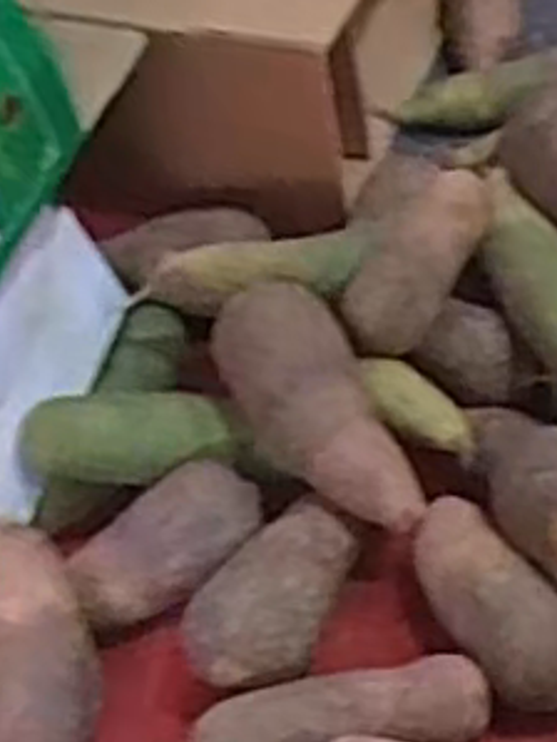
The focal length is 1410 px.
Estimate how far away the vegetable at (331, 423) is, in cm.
85.8
